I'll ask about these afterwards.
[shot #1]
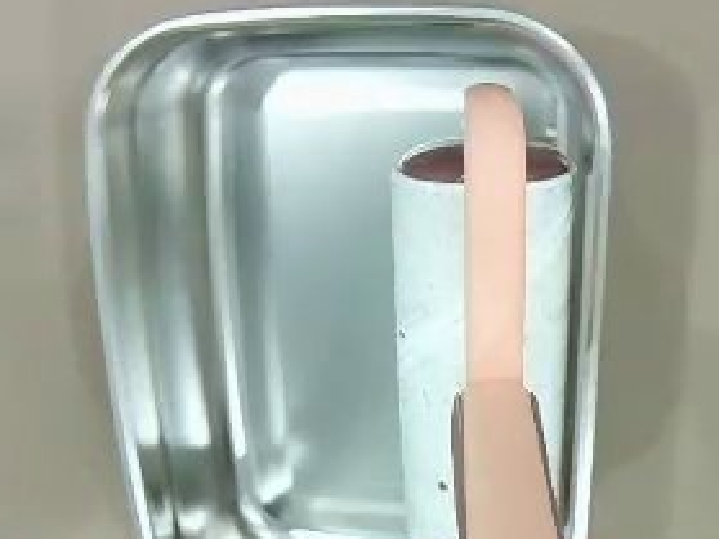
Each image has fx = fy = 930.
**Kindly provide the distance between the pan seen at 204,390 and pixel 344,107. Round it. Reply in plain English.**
The direct distance between the pan seen at 204,390 and pixel 344,107 works out to 0.10 m.

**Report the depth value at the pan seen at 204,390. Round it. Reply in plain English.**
Measured from the camera, the pan seen at 204,390 is 0.29 m away.

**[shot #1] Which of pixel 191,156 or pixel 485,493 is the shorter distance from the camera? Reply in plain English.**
Comparing how far pixel 191,156 and pixel 485,493 are from the camera, the nearer is pixel 485,493.

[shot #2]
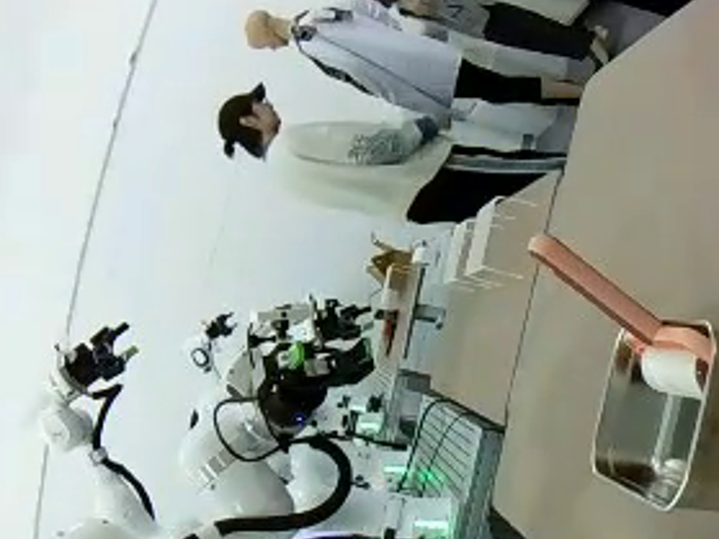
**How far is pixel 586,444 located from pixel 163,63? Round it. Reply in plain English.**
The vector from pixel 586,444 to pixel 163,63 has a length of 4.44 m.

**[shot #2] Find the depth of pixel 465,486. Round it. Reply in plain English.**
The distance between the camera and pixel 465,486 comes out to 2.21 m.

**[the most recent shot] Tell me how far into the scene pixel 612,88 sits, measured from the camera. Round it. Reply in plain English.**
The image puts pixel 612,88 at a depth of 1.11 m.

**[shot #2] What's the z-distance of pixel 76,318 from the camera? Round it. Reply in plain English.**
In camera coordinates, pixel 76,318 has a depth of 4.94 m.

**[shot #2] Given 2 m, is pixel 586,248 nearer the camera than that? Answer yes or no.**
Yes

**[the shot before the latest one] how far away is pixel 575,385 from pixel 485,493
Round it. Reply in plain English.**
The Euclidean distance from pixel 485,493 to pixel 575,385 measures 0.09 m.

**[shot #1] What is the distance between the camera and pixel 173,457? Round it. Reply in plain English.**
Pixel 173,457 lies at roughly 0.27 m from the camera.

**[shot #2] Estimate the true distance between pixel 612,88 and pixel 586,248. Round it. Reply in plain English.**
The direct distance between pixel 612,88 and pixel 586,248 works out to 0.21 m.

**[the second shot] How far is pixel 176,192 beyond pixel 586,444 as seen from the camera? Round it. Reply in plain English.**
The front-to-back separation from pixel 586,444 back to pixel 176,192 is 4.11 m.

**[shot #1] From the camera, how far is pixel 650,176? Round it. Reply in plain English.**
The depth of pixel 650,176 is 0.26 m.

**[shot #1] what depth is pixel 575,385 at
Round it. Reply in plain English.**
The distance between the camera and pixel 575,385 comes out to 0.23 m.

